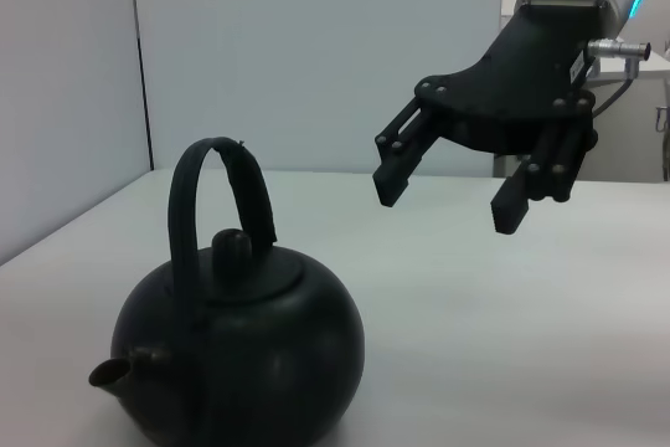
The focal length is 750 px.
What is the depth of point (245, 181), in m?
0.40
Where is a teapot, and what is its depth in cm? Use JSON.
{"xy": [237, 366], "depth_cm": 35.0}
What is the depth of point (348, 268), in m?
0.60
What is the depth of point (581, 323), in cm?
49.6
